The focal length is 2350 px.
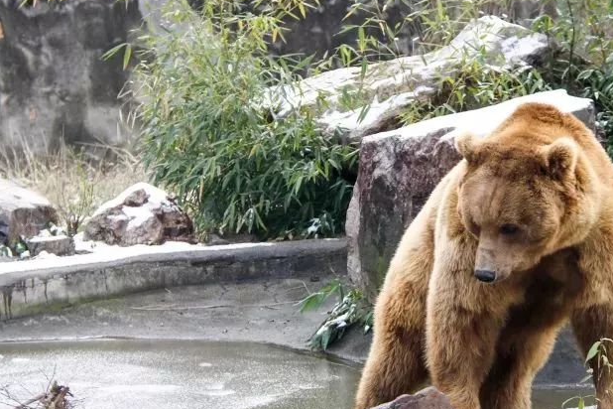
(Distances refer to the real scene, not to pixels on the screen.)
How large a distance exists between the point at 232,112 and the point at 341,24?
274 inches

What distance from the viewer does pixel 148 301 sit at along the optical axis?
621 inches

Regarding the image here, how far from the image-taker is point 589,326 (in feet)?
26.2

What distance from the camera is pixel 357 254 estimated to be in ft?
45.8

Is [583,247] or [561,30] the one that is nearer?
[583,247]

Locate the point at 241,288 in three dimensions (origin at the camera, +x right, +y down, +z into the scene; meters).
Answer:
(-0.44, 0.57, 16.00)

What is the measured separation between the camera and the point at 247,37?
1695cm

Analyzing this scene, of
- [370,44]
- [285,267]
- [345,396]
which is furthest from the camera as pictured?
[370,44]

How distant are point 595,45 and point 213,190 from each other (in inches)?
116

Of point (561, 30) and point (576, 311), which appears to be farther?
point (561, 30)

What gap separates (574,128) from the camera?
27.4ft

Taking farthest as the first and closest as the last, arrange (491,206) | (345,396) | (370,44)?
1. (370,44)
2. (345,396)
3. (491,206)

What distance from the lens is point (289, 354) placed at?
46.9ft

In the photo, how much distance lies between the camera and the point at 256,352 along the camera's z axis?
1435 cm

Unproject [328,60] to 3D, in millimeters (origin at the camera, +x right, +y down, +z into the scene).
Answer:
(165, -1068, 17391)

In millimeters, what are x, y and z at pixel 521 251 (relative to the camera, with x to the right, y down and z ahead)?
(684, 150, 7493)

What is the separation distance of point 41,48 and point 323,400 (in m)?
12.4

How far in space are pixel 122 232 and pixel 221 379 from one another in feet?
14.5

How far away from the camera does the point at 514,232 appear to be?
24.6 feet

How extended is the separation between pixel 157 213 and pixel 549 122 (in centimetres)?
949

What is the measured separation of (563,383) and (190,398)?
229 cm

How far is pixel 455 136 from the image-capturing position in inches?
317

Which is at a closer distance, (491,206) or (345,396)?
(491,206)
